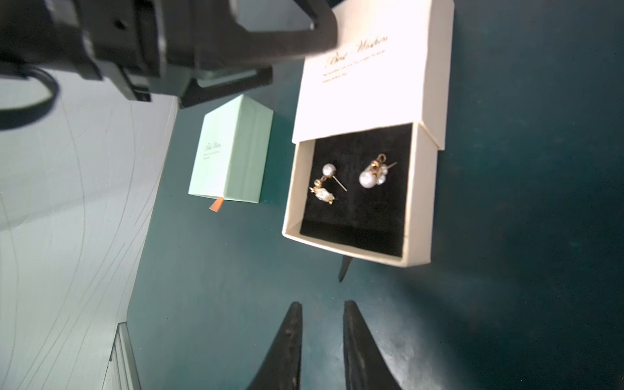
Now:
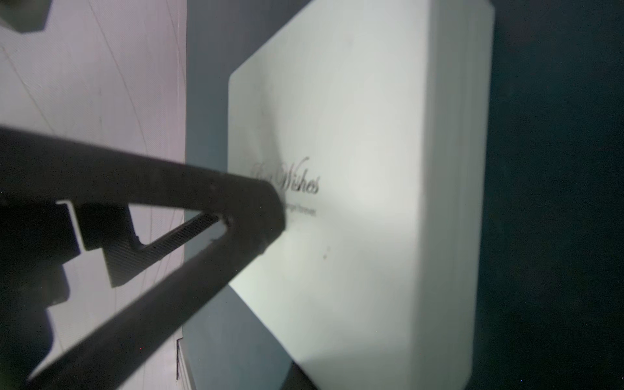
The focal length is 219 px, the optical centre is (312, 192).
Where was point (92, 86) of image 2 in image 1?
[107, 108]
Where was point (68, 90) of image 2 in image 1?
[90, 108]
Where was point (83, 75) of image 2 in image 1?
[103, 100]
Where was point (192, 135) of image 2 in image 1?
[174, 149]
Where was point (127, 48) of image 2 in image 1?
hidden
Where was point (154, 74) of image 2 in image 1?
[153, 107]
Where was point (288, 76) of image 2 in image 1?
[219, 119]
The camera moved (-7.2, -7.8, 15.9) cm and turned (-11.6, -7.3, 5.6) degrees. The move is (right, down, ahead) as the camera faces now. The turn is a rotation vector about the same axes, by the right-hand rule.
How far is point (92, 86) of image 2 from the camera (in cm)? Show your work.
Match in image 1: (107, 108)
Lens distortion: small, but non-square pixels can throw off triangulation
Depth by eye ≈ 32.3 cm
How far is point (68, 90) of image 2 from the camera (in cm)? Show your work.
Match in image 1: (90, 108)
Lens distortion: small, but non-square pixels can throw off triangulation
Depth by eye ≈ 31.1 cm
